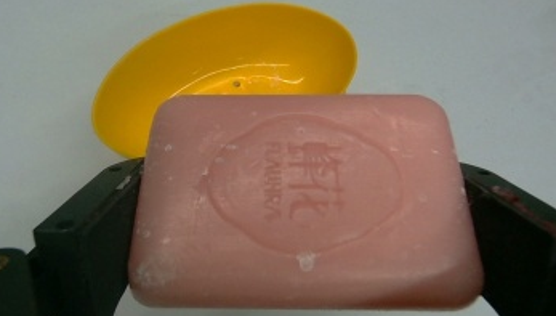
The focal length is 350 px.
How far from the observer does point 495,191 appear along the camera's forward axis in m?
0.078

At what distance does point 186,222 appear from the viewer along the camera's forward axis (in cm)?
7.3

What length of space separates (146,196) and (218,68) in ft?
0.394

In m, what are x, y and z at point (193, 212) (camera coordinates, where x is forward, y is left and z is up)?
(0.074, 0.018, -0.012)

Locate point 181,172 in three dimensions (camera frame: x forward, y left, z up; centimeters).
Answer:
(7.7, 2.2, -0.3)

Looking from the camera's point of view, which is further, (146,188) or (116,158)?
(116,158)

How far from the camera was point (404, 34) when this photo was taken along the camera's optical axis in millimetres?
263

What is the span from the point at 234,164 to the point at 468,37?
0.877ft

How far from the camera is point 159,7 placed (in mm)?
233

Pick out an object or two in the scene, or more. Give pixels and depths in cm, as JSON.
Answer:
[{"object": "embossed oval stamp", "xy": [303, 201], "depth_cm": 7.5}, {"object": "shallow orange plastic dish", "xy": [228, 64], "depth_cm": 18.4}]

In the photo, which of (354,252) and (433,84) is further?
(433,84)

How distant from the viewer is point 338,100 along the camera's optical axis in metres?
0.087

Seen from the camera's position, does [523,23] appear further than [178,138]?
Yes

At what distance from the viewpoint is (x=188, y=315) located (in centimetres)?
16.1

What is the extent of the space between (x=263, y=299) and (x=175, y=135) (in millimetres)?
41

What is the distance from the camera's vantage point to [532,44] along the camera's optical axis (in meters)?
0.284

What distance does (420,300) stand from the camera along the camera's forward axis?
0.071 m

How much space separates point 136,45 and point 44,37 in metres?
0.105
